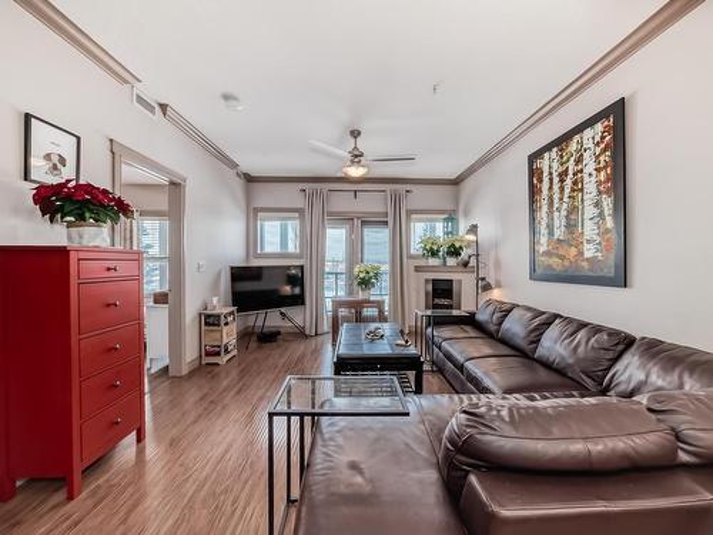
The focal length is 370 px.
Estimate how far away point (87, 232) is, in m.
2.174
